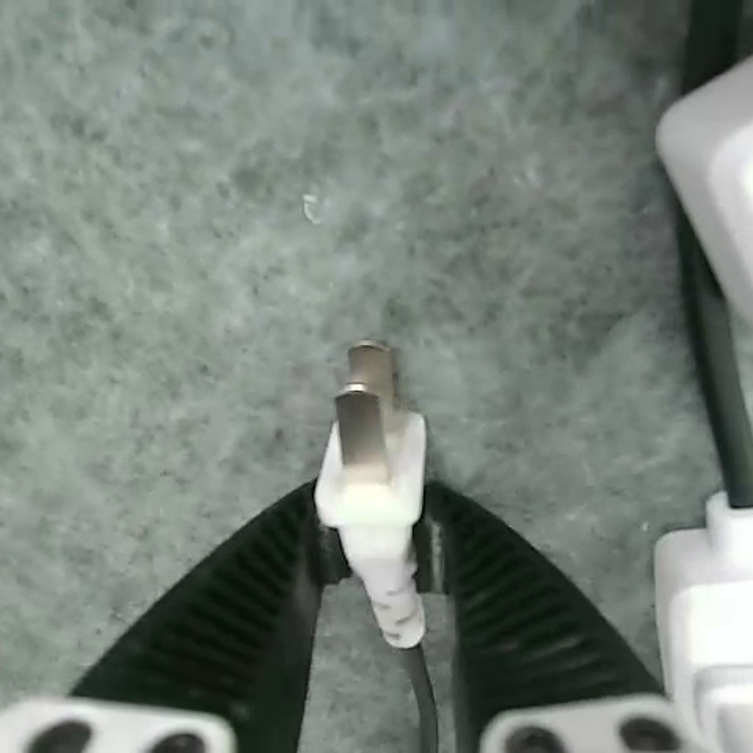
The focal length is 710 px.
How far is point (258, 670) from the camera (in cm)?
8.5
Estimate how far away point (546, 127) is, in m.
0.092
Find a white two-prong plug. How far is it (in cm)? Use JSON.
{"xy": [367, 493], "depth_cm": 10.3}
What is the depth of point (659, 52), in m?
0.086
